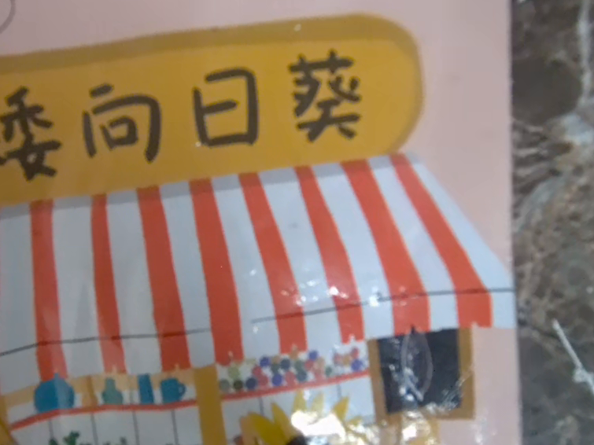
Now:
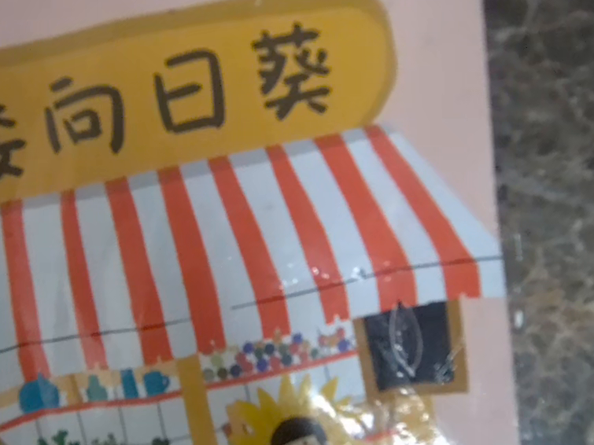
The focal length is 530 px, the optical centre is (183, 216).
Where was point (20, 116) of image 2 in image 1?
moved
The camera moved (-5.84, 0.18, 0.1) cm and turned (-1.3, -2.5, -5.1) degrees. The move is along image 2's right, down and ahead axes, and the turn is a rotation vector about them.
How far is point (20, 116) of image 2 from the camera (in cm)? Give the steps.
Same point in image 1: it moved, so can't triangulate
Estimated depth ≈ 8.8 cm
